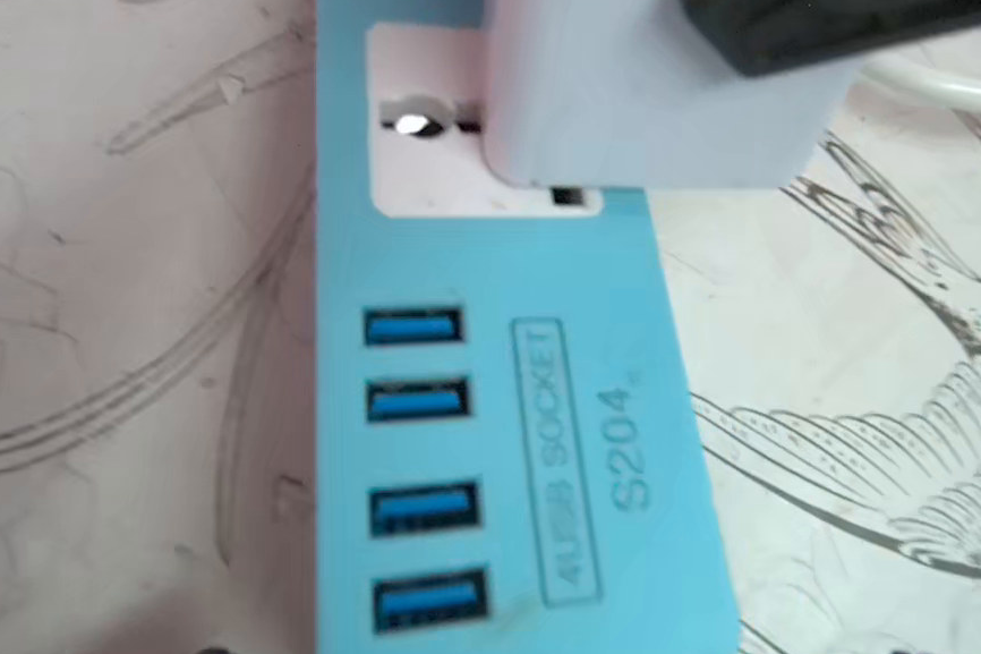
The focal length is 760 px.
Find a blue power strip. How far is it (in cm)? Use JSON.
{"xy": [522, 577], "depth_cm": 9.4}
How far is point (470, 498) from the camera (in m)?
0.096
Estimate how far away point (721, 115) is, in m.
0.110
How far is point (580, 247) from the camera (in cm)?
11.4
